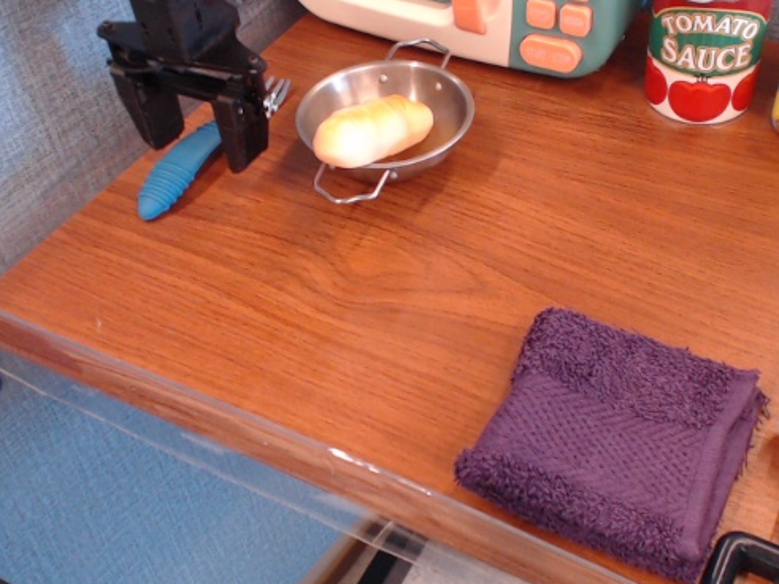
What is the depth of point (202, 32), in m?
0.489
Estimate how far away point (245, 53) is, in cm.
48.9
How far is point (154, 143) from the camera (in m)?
0.540
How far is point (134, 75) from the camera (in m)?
0.510
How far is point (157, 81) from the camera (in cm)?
51.4
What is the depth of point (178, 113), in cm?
55.1
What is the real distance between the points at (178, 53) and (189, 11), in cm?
2.1
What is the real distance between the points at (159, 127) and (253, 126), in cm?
6.0
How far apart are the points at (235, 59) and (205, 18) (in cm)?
2.7
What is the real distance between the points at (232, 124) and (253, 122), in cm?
2.5
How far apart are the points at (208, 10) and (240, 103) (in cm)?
5.0
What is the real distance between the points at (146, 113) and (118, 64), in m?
0.030
